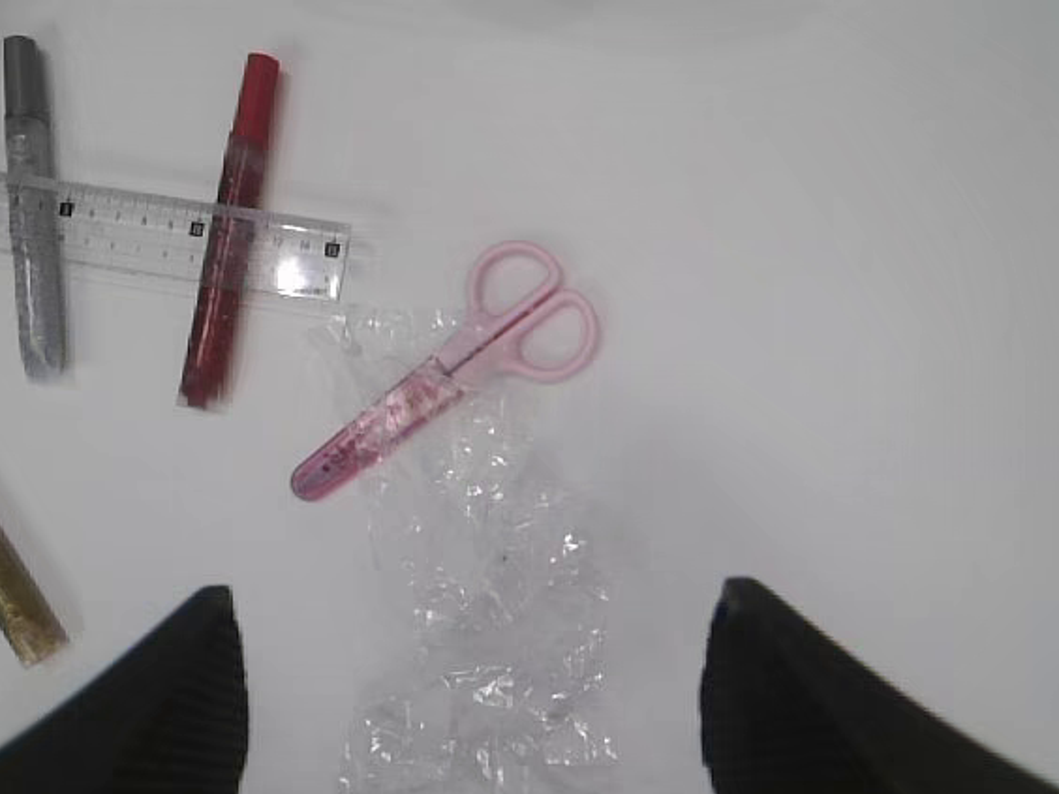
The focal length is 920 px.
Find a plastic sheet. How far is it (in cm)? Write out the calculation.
Location: (487, 721)
Opposite edges: (385, 592), (604, 608)
Span in the image = √((604 − 385)² + (608 − 592)²) = 220 px
True span ≈ 7.6 cm
Depth = focal length × true span ÷ span in the image = 920 × 7.6 ÷ 220 = 31.8 cm
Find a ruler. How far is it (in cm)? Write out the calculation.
Location: (145, 235)
Opposite edges: (129, 274), (141, 194)
Span in the image = √((141 − 129)² + (274 − 194)²) = 81 px
True span ≈ 2.9 cm
Depth = focal length × true span ÷ span in the image = 920 × 2.9 ÷ 81 = 32.9 cm
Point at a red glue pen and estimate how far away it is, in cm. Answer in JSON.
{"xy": [224, 263], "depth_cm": 32.8}
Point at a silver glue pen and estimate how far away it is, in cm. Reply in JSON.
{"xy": [29, 113], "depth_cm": 34.5}
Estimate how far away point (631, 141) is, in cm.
32.8
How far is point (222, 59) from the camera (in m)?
0.35
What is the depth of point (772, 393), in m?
0.31
